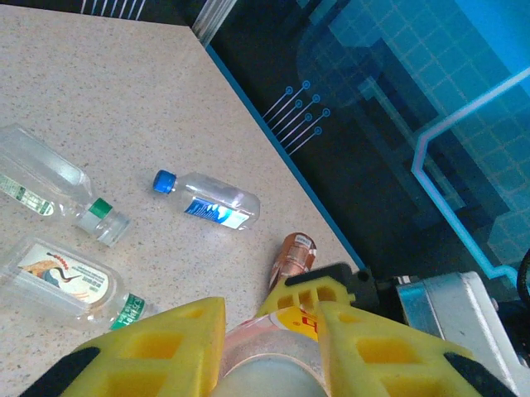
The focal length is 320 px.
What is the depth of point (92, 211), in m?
0.360
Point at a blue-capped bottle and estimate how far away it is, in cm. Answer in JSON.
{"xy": [201, 196], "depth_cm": 46.1}
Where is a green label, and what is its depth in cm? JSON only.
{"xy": [131, 313], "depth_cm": 32.9}
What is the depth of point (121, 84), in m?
0.535
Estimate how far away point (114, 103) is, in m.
0.508
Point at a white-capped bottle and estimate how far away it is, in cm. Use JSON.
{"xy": [46, 184], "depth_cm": 33.3}
